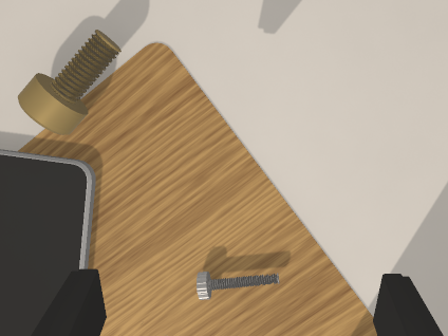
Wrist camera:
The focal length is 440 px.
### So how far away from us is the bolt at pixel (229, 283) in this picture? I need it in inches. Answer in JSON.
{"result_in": 9.1}

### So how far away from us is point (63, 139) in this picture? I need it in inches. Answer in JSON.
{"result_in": 9.7}

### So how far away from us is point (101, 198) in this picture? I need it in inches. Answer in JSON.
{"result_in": 9.7}

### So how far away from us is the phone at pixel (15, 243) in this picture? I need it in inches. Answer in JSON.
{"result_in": 9.7}

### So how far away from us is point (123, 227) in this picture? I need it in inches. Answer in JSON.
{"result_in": 9.7}

